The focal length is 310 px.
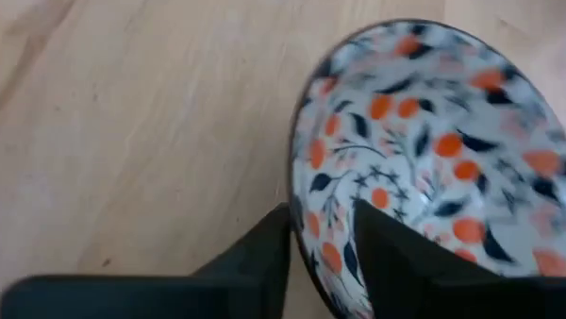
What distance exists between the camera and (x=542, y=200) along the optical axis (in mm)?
116

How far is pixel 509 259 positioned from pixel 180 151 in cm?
14.0

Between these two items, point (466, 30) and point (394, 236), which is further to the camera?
point (466, 30)

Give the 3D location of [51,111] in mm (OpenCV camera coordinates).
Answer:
(-89, -18, 119)

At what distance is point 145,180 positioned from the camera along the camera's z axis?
0.122 metres

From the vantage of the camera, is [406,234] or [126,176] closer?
[406,234]

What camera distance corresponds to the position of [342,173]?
0.405 ft

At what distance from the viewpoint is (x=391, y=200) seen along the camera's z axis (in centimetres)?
13.1

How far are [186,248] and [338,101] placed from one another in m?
0.081

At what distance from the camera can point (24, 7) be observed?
4.97 inches

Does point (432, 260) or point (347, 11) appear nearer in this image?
point (432, 260)

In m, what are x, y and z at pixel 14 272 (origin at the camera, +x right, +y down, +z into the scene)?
(-0.089, 0.038, 0.103)

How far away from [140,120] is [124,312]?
4.16 inches

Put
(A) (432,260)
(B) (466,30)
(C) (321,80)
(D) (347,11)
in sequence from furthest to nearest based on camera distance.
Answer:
1. (B) (466,30)
2. (D) (347,11)
3. (C) (321,80)
4. (A) (432,260)

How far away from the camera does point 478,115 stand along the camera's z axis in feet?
0.409

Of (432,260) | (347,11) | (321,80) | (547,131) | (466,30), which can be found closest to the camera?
(432,260)

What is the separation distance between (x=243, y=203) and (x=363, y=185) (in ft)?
0.168

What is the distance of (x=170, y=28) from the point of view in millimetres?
143

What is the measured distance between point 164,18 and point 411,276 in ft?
0.479

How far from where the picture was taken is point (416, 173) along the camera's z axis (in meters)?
0.133

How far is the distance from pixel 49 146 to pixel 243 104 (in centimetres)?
7.8

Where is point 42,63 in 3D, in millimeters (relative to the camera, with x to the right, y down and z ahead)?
(-95, -38, 122)

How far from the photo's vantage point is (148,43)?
0.452 feet
